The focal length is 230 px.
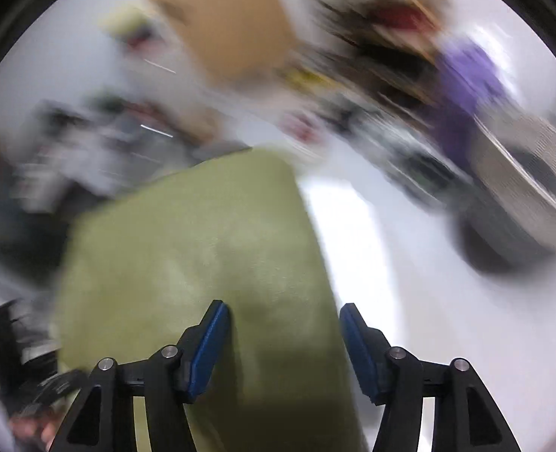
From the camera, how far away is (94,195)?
151.1 cm

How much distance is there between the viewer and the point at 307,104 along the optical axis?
1.10 meters

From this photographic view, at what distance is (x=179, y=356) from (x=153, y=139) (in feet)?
4.67

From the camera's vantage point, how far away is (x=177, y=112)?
1.29m

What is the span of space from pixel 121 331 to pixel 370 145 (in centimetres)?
91.2

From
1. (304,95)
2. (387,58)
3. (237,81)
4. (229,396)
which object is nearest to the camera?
(229,396)

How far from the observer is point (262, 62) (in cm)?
164.6

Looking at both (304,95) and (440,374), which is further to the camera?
(304,95)

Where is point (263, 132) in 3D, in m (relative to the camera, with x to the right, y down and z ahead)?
(-0.084, -0.533, 1.242)

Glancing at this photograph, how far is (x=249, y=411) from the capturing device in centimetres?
11.9

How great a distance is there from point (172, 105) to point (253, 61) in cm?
86.3

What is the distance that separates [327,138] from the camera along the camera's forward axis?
3.047ft

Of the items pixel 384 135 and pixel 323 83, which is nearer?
pixel 384 135

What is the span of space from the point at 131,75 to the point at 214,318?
204.6 centimetres

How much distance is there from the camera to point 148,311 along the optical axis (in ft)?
0.53

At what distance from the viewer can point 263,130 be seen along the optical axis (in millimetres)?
1250

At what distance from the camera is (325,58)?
53.84 inches

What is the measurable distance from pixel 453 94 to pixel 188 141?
1.42 metres

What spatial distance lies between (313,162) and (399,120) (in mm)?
423

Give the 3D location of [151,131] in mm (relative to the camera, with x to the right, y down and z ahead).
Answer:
(-738, -565, 1135)

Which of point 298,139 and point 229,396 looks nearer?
point 229,396

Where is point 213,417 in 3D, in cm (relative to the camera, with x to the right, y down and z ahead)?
(-4.6, 13.0, 11.5)

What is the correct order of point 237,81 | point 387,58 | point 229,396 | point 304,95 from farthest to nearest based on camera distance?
point 237,81 > point 304,95 > point 387,58 > point 229,396
